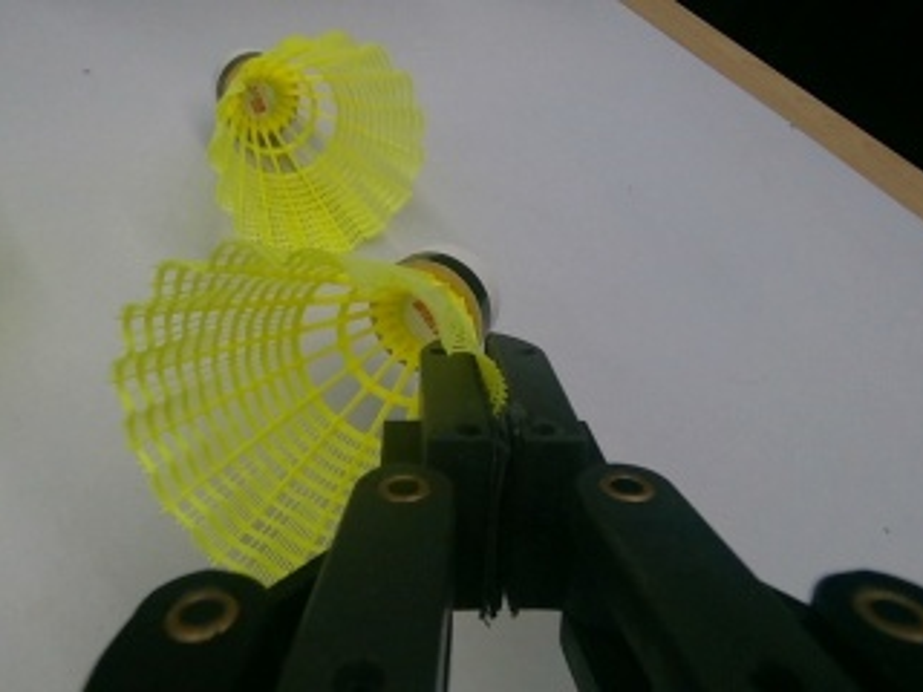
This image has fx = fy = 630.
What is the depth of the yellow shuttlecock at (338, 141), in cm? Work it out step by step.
Physical size ≈ 6.3 cm
Opposite edges: (214, 141), (419, 141)
Apparent size = 419 − 214 = 205 px
Distance = focal length × physical size ÷ apparent size = 630 × 6.3 ÷ 205 = 19.4 cm
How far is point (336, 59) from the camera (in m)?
0.18
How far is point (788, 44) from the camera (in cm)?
128.4
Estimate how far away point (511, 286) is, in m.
0.20
